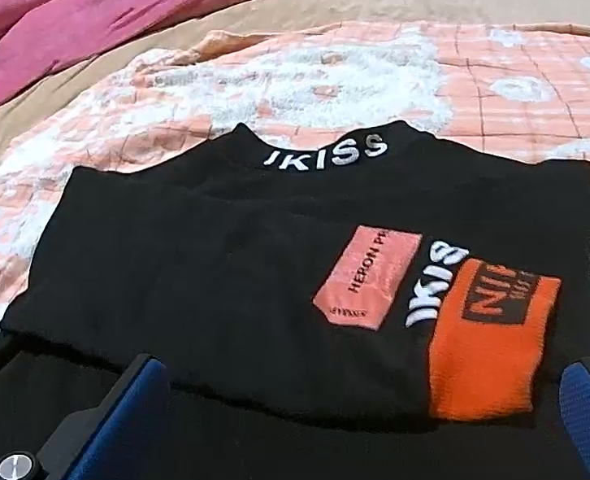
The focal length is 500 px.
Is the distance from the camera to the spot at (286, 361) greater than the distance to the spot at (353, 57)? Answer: Nope
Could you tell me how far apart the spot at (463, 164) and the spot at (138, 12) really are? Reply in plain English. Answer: Estimated: 79.3 centimetres.
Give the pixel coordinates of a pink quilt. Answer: (4, 34)
